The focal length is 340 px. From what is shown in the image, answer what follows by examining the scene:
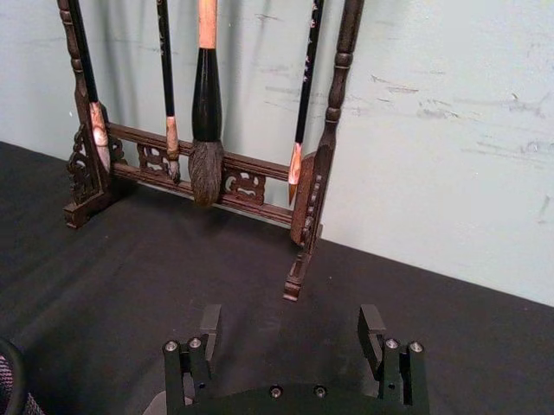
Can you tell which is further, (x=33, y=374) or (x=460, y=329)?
(x=460, y=329)

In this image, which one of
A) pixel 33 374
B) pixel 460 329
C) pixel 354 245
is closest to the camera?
pixel 33 374

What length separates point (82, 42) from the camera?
0.974 feet

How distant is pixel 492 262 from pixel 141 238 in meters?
0.359

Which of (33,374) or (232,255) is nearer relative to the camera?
(33,374)

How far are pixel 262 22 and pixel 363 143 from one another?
0.140 m

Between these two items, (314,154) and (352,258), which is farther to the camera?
(352,258)

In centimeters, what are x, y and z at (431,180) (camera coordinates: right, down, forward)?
(14.4, -2.5, 31.2)

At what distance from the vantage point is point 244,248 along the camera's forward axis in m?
0.367

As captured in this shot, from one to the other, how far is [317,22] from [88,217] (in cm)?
31.6

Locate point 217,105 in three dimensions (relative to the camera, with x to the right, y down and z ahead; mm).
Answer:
(-46, -83, 273)

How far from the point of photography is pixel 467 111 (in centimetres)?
27.4

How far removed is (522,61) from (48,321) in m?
0.415

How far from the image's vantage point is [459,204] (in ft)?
1.030

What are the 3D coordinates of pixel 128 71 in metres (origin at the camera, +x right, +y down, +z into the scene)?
(-0.164, -0.153, 0.378)

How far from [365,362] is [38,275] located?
30.0 centimetres

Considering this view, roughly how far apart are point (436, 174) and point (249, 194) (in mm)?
174

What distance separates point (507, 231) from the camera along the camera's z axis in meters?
0.310

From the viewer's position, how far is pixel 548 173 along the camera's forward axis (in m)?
0.276

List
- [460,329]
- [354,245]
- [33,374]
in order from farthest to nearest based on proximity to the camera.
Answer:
[354,245]
[460,329]
[33,374]

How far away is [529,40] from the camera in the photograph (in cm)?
23.9

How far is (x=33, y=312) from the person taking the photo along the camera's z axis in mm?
280

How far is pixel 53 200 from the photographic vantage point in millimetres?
409
